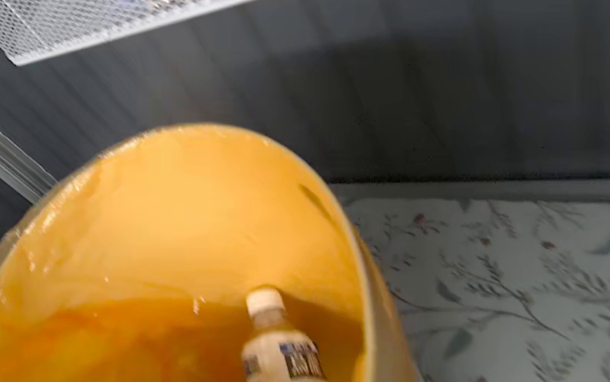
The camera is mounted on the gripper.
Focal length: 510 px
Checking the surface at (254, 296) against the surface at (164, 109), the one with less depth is the surface at (254, 296).
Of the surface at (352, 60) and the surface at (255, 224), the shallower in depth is the surface at (255, 224).
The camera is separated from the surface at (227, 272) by seventeen inches.
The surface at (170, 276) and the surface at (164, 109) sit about ten inches from each other.
